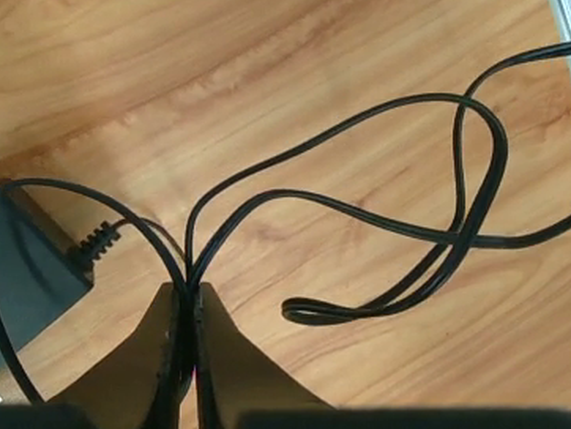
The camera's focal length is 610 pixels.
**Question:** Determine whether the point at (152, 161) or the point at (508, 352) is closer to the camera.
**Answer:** The point at (152, 161)

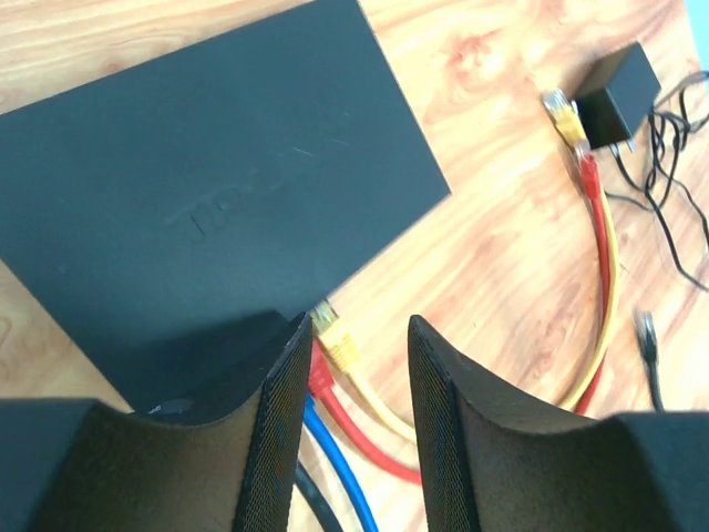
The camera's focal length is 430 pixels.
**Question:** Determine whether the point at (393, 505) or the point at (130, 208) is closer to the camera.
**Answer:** The point at (130, 208)

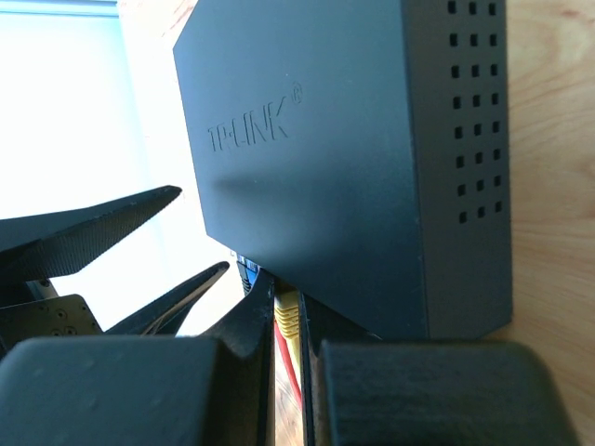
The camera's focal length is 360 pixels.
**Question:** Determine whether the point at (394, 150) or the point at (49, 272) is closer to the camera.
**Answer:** The point at (394, 150)

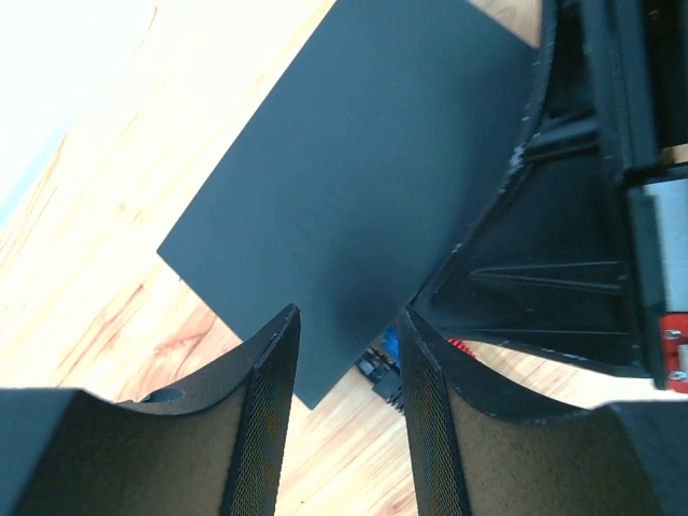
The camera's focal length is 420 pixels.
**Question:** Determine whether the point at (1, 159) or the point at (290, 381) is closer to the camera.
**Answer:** The point at (290, 381)

